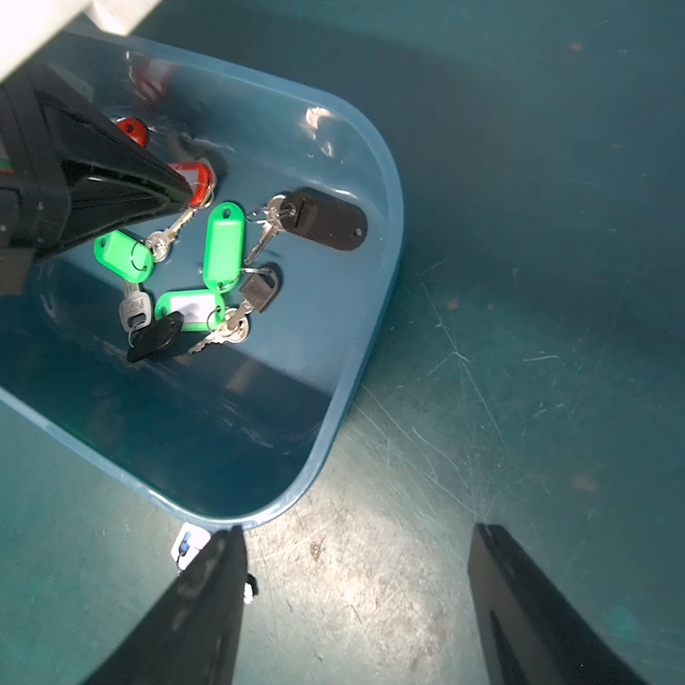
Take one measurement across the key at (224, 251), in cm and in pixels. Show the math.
True span ≈ 4.8 cm
Edge pixels: (220, 292), (229, 202)
Span in the image = √((229 - 220)² + (292 - 202)²) = 90 px
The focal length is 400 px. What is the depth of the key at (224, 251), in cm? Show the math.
Depth = focal length · true span / span in the image = 400 · 4.8 / 90 = 21.3 cm
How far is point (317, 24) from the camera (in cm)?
22.5
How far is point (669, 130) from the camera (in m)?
0.178
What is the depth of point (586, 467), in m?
0.181
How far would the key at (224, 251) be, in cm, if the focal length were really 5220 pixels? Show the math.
Depth = focal length · true span / span in the image = 5220 · 4.8 / 90 = 278.4 cm
